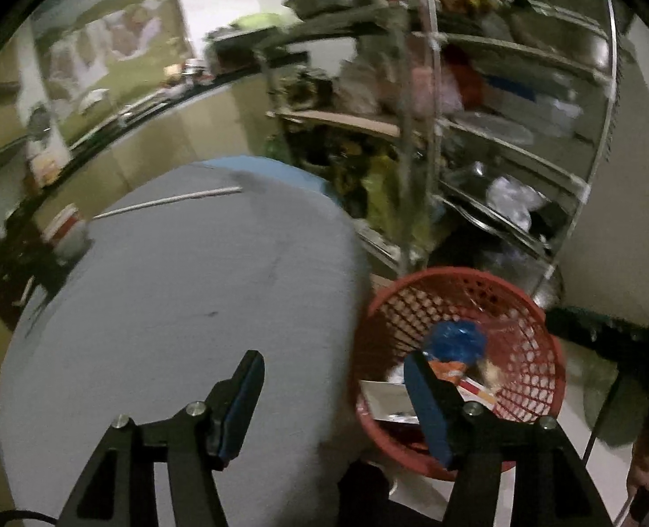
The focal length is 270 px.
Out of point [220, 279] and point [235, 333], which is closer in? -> point [235, 333]
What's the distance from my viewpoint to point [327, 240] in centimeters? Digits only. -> 29.3
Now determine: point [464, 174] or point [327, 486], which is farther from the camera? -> point [464, 174]
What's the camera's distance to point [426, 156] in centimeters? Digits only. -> 54.3
